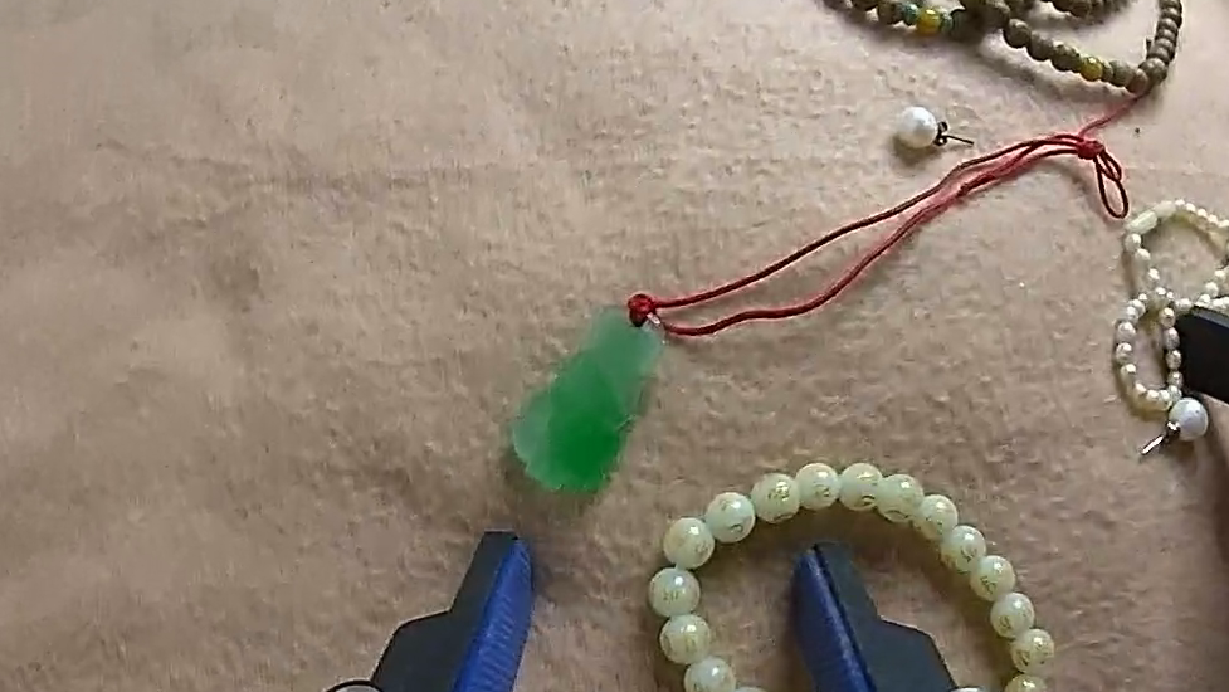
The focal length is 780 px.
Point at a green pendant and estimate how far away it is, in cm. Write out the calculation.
Pixel: (575, 423)
Edges: (543, 486), (628, 317)
Apparent size = sqrt((628 - 543)**2 + (486 - 317)**2) = 189 px
Actual size ~ 3.0 cm
Distance from the camera = focal length * actual size / apparent size = 780 * 3.0 / 189 = 12.4 cm
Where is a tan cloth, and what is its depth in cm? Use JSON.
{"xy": [225, 93], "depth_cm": 13.4}
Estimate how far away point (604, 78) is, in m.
0.142
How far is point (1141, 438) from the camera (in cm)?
12.9
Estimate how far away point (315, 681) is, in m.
0.103
